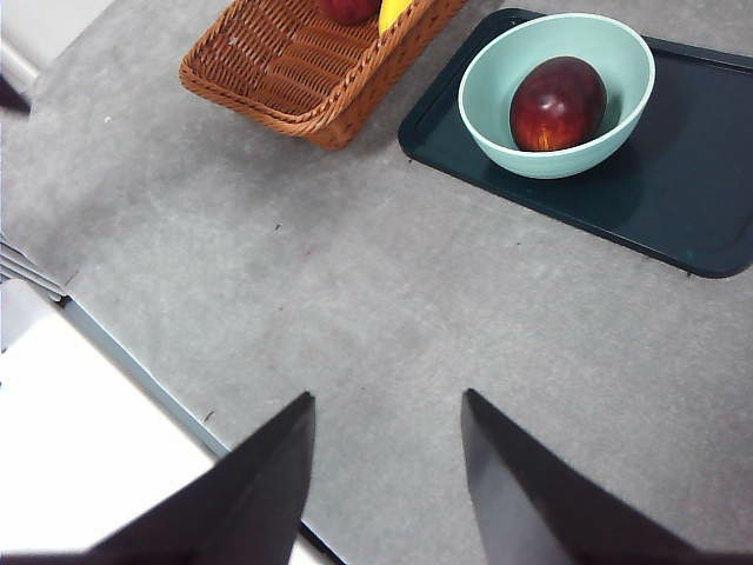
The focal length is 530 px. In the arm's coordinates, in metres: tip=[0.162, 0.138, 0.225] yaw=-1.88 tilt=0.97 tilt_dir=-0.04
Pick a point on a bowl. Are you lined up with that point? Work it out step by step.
Bowl: at (597, 40)
Where the gripper would land if lowered straight down: (518, 521)
Offset right in the image: about 0.094 m
Offset up in the image: about 0.283 m
Image right, in the arm's axes = (cos(yaw), sin(yaw)) = (cos(-1.88), sin(-1.88)) = (-0.304, -0.953)
Image up, in the arm's axes = (-sin(yaw), cos(yaw)) = (0.953, -0.304)
Move = offset right * image right + offset up * image up = 0.094 * (-0.304, -0.953) + 0.283 * (0.953, -0.304) = (0.241, -0.176) m
New position = tip + move = (0.162, 0.138) + (0.241, -0.176) = (0.403, -0.038) m
Length of the move = sqrt(0.241^2 + (-0.176)^2) = 0.298 m
Lined up (within 0.02 m)? 0.298 >= 0.02, so no
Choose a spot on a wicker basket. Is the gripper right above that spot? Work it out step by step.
Wicker basket: at (310, 75)
Where the gripper would land if lowered straight down: (518, 521)
Offset right in the image: about -0.143 m
Offset up in the image: about 0.385 m
Image right, in the arm's axes = (cos(yaw), sin(yaw)) = (cos(-1.88), sin(-1.88)) = (-0.304, -0.953)
Image up, in the arm's axes = (-sin(yaw), cos(yaw)) = (0.953, -0.304)
Move = offset right * image right + offset up * image up = -0.143 * (-0.304, -0.953) + 0.385 * (0.953, -0.304) = (0.410, 0.019) m
New position = tip + move = (0.162, 0.138) + (0.410, 0.019) = (0.572, 0.157) m
Length of the move = sqrt(0.410^2 + 0.019^2) = 0.410 m
Lined up (within 0.02 m)? 0.410 >= 0.02, so no
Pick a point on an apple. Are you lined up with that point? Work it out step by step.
Apple: at (558, 105)
Where the gripper would land if lowered straight down: (518, 521)
Offset right in the image: about 0.061 m
Offset up in the image: about 0.229 m
Image right, in the arm's axes = (cos(yaw), sin(yaw)) = (cos(-1.88), sin(-1.88)) = (-0.304, -0.953)
Image up, in the arm's axes = (-sin(yaw), cos(yaw)) = (0.953, -0.304)
Move = offset right * image right + offset up * image up = 0.061 * (-0.304, -0.953) + 0.229 * (0.953, -0.304) = (0.200, -0.128) m
New position = tip + move = (0.162, 0.138) + (0.200, -0.128) = (0.362, 0.010) m
Length of the move = sqrt(0.200^2 + (-0.128)^2) = 0.237 m
Lined up (within 0.02 m)? 0.237 >= 0.02, so no
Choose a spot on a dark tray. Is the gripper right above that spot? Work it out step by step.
Dark tray: at (671, 197)
Where the gripper would land if lowered straight down: (518, 521)
Offset right in the image: about 0.119 m
Offset up in the image: about 0.184 m
Image right, in the arm's axes = (cos(yaw), sin(yaw)) = (cos(-1.88), sin(-1.88)) = (-0.304, -0.953)
Image up, in the arm's axes = (-sin(yaw), cos(yaw)) = (0.953, -0.304)
Move = offset right * image right + offset up * image up = 0.119 * (-0.304, -0.953) + 0.184 * (0.953, -0.304) = (0.139, -0.169) m
New position = tip + move = (0.162, 0.138) + (0.139, -0.169) = (0.301, -0.031) m
Length of the move = sqrt(0.139^2 + (-0.169)^2) = 0.219 m
Lined up (within 0.02 m)? 0.219 >= 0.02, so no
